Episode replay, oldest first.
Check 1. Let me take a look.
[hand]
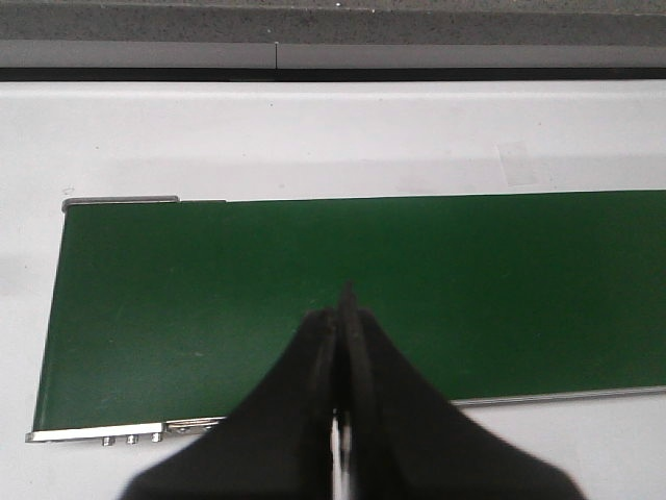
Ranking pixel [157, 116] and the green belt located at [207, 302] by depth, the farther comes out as pixel [157, 116].
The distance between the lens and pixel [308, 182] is 0.46m.
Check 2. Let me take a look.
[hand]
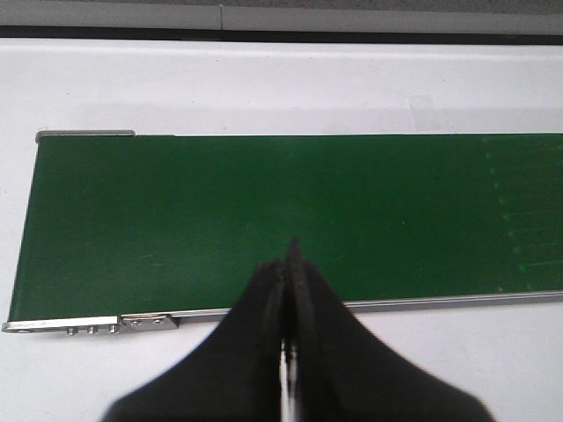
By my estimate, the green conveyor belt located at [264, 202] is 0.36m from the camera.
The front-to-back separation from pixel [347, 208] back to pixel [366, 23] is 0.14m.
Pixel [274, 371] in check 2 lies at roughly 0.09m from the camera.
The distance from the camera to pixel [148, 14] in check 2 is 0.47m.
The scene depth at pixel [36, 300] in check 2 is 0.31m.
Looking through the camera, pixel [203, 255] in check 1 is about 0.36m away.
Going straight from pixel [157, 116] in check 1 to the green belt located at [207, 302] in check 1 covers 0.22m.
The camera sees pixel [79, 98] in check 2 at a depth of 0.45m.
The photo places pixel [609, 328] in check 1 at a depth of 0.36m.
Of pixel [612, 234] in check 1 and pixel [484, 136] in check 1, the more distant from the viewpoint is pixel [484, 136] in check 1.
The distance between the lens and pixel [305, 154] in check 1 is 0.47m.
